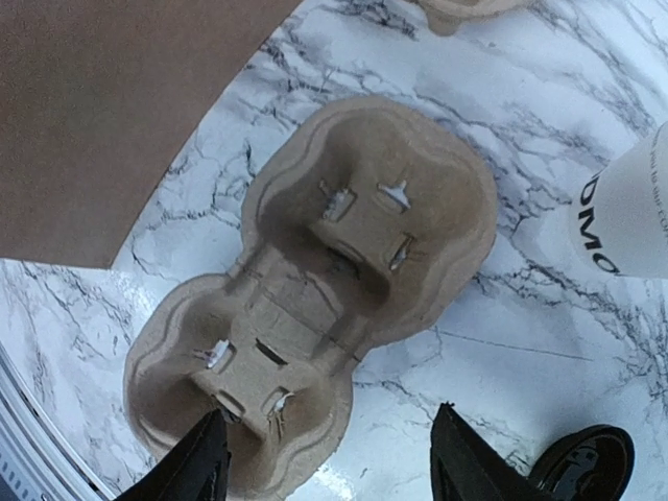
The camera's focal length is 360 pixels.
The distance of the loose black lid seen at (585, 464) from the brown pulp cup carrier seen at (344, 261) is about 21.4 centimeters.
Looking at the brown pulp cup carrier seen at (344, 261) and the lidless cup seen at (637, 208), the camera sits closer to the lidless cup.
The distance from the lidless cup seen at (637, 208) to the spot at pixel (43, 162) is 26.6 centimeters.
By my estimate, the paper bag seen at (105, 105) is 13.9 centimeters from the camera.
Between the spot at pixel (43, 162) and the spot at pixel (215, 188), the one that lies farther from the camera is the spot at pixel (215, 188).
From the paper bag seen at (105, 105) to the spot at pixel (472, 108) it is 20.7 centimeters.
Of the spot at pixel (472, 108) and the spot at pixel (342, 377), the one nearer the lens is the spot at pixel (342, 377).
Given the spot at pixel (105, 354) and the spot at pixel (388, 314), the farther one from the lens is the spot at pixel (105, 354).
